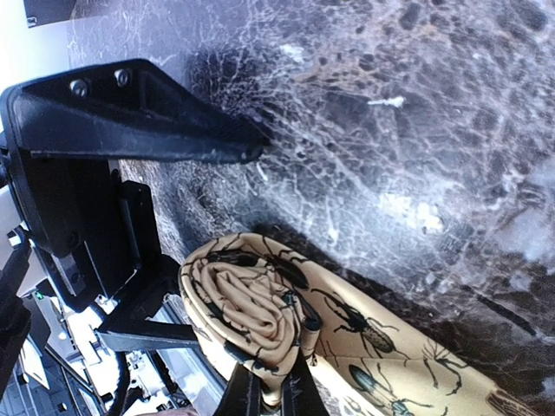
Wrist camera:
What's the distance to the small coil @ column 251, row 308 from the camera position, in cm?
8.6
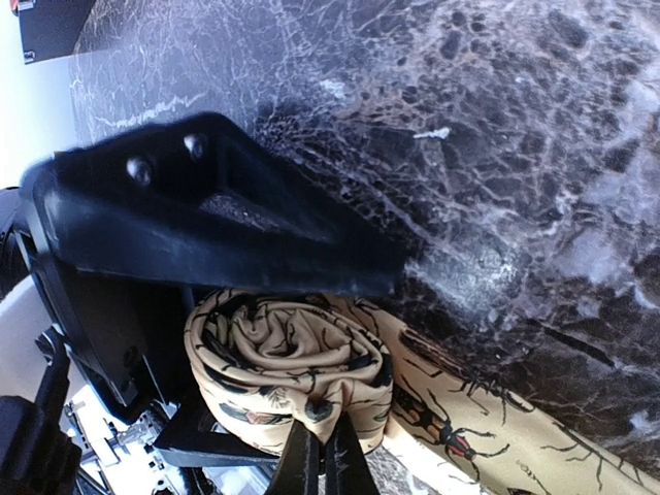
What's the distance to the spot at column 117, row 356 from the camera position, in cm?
9.4
